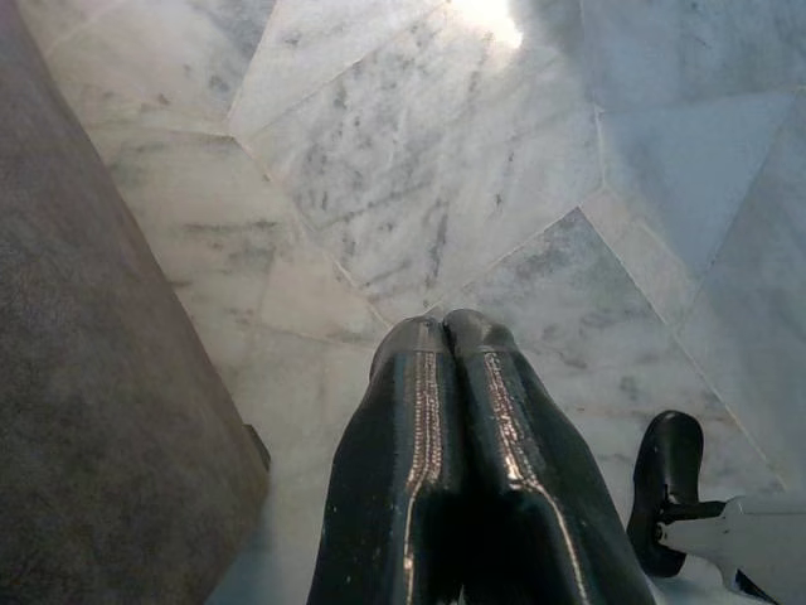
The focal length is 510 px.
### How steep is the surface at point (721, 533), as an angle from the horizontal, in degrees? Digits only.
85

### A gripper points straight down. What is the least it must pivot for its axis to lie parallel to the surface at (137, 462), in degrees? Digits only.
3

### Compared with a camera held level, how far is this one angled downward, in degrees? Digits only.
87

